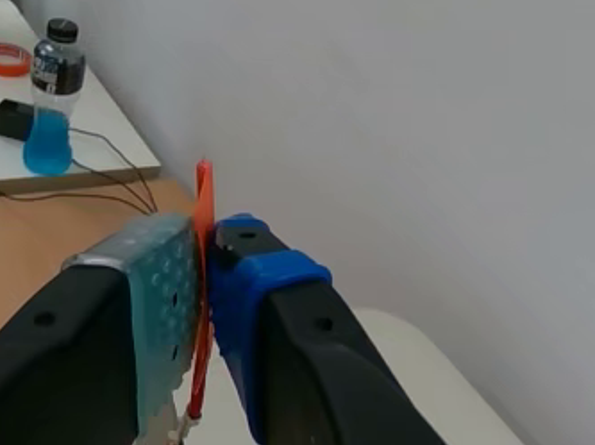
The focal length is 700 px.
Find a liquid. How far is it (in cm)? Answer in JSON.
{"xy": [50, 145], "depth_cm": 101.7}
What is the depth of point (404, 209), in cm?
74.4
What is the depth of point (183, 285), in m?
0.121
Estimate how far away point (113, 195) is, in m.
1.045
